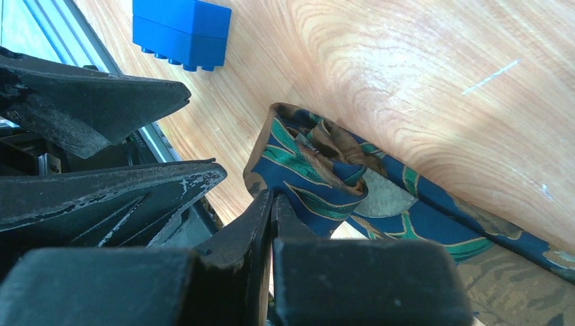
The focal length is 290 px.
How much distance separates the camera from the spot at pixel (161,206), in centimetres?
The spot at pixel (161,206) sits about 13.4 cm away.
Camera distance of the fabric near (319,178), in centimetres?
It's 13.6 cm away.
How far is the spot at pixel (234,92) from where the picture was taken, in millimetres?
213 mm, roughly.
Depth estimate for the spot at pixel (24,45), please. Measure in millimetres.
399 mm from the camera.
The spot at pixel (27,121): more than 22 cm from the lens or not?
Nope.
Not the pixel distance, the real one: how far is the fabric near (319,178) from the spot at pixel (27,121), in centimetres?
Straight line: 14.5 cm.
